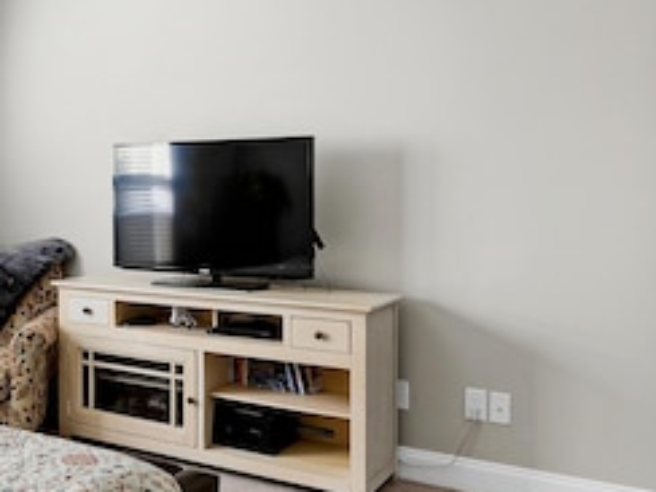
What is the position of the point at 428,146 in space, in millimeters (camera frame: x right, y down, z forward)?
(397, -423, 3563)

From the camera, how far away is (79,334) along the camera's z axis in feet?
12.4

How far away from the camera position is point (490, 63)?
3452mm

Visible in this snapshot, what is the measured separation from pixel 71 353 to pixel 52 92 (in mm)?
1491

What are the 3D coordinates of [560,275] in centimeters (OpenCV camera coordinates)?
(86, 10, 339)

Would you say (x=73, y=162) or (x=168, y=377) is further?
(x=73, y=162)

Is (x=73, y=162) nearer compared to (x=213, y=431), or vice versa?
(x=213, y=431)

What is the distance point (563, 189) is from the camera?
338 centimetres

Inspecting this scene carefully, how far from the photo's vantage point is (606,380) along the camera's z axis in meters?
3.36

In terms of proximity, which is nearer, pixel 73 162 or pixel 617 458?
pixel 617 458

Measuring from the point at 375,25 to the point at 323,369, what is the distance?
1.50 m

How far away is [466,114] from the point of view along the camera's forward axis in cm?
350

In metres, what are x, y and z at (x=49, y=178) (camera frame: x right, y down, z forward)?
(-1.55, -0.37, 4.36)

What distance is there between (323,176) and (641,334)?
137cm

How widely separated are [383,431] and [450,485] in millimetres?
388

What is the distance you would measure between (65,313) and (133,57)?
1358mm

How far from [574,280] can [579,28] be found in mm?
960

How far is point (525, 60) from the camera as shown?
3400mm

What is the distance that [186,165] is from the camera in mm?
3684

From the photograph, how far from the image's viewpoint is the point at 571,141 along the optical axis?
335cm

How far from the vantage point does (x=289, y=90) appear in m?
3.79
